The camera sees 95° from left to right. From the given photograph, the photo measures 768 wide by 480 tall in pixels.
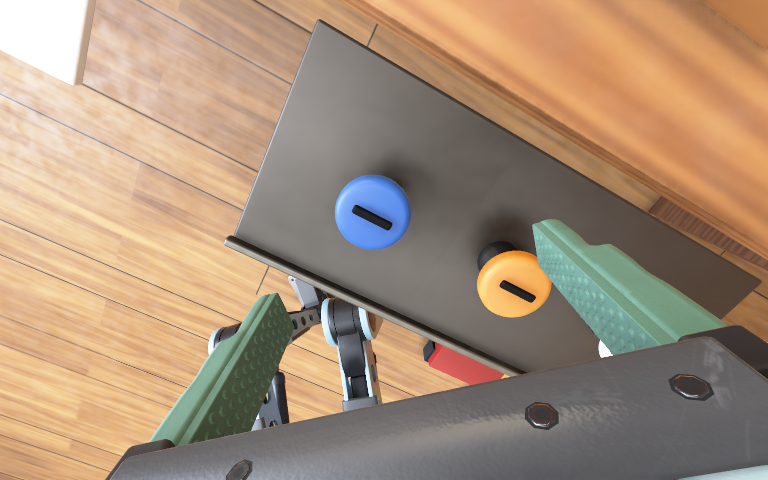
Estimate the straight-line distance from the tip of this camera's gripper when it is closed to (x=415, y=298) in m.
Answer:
0.094

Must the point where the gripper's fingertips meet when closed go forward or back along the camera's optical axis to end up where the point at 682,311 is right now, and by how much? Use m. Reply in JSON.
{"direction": "back", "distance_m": 0.074}

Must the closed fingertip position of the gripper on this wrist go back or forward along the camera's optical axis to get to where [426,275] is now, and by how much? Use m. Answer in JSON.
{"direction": "forward", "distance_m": 0.083}

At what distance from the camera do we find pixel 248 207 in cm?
21.9

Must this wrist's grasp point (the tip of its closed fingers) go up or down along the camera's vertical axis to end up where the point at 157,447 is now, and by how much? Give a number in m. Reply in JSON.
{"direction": "down", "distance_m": 0.033}

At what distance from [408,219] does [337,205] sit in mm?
37

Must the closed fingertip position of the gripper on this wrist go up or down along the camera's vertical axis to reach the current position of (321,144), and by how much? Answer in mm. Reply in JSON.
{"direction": "up", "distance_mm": 72}

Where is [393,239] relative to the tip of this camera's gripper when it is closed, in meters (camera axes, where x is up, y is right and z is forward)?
(0.017, -0.004, 0.033)

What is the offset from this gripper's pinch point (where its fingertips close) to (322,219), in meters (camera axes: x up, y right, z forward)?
(0.030, -0.048, 0.070)

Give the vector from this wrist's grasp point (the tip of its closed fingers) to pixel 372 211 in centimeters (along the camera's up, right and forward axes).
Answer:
(3.1, -1.5, 2.8)

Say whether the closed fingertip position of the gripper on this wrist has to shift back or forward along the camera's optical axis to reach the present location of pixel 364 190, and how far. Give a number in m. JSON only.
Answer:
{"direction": "forward", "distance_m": 0.024}

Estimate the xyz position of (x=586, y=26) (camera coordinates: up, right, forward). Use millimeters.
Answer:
(120, 114, 198)

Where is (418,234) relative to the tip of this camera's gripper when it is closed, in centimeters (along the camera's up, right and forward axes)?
(2.0, 1.3, 7.2)

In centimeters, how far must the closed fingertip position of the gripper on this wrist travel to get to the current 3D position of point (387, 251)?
7.8

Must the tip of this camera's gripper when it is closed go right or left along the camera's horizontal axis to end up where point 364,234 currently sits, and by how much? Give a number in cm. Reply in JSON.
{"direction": "left", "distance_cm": 1.9}

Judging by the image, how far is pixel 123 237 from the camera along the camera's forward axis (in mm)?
1097

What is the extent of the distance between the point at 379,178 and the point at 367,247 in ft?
0.123

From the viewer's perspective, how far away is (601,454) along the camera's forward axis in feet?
0.149

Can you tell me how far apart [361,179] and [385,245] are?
37 mm

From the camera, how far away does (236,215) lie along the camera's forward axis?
1.058 metres
